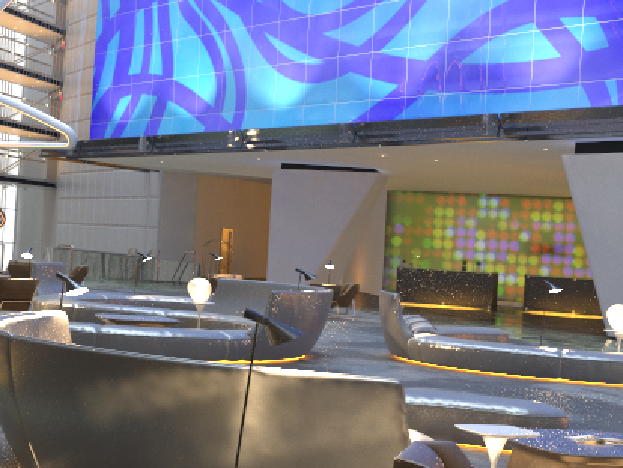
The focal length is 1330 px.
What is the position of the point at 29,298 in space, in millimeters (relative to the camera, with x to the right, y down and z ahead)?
(-4802, 1110, 22402)

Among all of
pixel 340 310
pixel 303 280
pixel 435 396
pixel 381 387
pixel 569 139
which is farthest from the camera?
pixel 303 280

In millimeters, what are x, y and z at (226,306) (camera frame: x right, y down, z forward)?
(-1397, 1186, 21908)

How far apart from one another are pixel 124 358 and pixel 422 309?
31.5 metres

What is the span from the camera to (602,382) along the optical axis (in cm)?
1826

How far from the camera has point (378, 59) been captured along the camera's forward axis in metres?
35.5

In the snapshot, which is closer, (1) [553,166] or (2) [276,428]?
(2) [276,428]

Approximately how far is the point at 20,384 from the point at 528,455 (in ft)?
11.9

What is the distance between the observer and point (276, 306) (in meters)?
17.9

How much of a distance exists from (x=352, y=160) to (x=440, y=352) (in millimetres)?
20522

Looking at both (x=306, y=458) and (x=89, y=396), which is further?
(x=89, y=396)

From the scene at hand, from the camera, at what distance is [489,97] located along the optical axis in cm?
3236

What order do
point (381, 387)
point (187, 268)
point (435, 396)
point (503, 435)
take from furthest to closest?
point (187, 268), point (435, 396), point (503, 435), point (381, 387)

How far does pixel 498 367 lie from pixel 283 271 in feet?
75.8

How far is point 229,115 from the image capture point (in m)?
40.8

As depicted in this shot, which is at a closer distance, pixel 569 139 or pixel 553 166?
pixel 569 139

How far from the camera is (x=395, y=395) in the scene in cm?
679

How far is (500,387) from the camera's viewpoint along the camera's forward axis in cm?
1702

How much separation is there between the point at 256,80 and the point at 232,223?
707 inches

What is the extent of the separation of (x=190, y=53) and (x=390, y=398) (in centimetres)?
3684

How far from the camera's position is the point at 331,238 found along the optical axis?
41058 mm

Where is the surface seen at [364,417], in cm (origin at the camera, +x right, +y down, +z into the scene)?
(26, 92, 681)

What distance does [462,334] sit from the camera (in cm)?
2218
